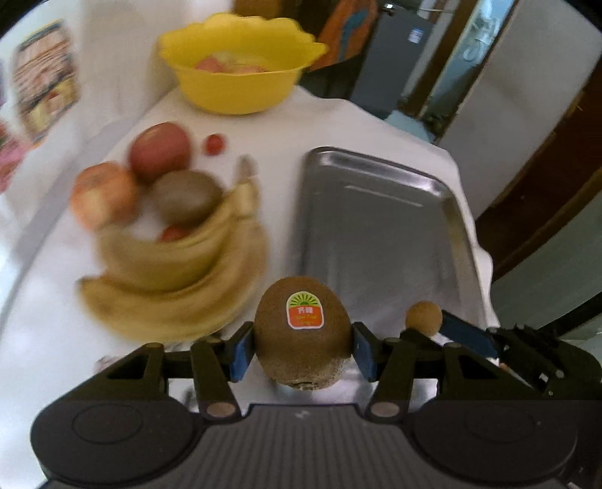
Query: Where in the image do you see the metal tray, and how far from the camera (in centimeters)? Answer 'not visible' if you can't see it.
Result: (380, 233), 28 centimetres
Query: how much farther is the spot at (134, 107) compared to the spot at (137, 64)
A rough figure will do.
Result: 4 centimetres.
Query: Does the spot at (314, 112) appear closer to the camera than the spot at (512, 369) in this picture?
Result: No
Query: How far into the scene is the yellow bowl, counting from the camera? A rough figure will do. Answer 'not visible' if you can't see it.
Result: I'd estimate 27 centimetres.
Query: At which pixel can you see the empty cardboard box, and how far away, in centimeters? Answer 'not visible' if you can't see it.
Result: not visible
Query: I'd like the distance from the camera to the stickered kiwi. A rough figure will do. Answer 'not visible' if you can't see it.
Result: About 12 centimetres from the camera.
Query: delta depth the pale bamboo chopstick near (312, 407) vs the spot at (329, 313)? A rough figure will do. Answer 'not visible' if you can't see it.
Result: not visible
